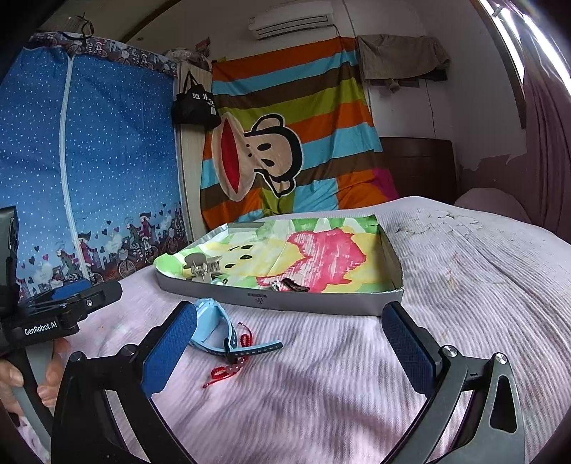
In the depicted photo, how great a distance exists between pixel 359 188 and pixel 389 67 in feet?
3.531

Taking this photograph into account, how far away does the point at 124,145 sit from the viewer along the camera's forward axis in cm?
75.5

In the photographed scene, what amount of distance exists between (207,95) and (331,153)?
3.087ft

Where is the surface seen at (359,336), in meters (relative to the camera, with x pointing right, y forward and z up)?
(0.066, 0.179, -0.087)

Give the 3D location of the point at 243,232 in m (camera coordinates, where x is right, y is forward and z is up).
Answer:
(-0.099, 0.499, 0.020)

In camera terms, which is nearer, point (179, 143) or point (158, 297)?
point (158, 297)

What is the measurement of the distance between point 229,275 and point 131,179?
90.3 centimetres

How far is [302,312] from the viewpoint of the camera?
0.775 ft

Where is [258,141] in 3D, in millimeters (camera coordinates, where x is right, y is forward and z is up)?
(-207, 1489, 728)

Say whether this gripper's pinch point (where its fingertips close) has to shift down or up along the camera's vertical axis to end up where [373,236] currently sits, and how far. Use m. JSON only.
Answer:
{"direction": "up", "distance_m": 0.045}

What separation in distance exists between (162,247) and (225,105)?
118.0 centimetres

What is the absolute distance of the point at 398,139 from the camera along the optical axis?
4.512ft

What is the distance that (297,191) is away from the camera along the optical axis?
4.541 feet

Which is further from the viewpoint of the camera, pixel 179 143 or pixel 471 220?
pixel 179 143

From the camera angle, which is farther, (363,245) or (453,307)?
(363,245)

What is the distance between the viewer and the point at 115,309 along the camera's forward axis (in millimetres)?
226

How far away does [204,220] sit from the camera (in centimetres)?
149.4

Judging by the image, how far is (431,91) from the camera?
3.853ft

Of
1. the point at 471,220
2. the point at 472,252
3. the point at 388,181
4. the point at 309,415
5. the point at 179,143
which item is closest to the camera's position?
the point at 309,415

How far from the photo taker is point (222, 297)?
0.261 metres

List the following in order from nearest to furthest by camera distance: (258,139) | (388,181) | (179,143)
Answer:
(179,143) < (388,181) < (258,139)

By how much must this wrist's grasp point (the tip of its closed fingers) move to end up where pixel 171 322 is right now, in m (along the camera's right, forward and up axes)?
(-0.052, -0.047, 0.001)

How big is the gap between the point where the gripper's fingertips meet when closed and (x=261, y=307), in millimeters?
132

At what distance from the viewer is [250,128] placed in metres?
1.495

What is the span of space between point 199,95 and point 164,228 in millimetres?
874

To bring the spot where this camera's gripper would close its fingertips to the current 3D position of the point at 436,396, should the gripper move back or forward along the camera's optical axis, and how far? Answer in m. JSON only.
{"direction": "back", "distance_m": 0.088}

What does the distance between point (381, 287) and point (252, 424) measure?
22.1cm
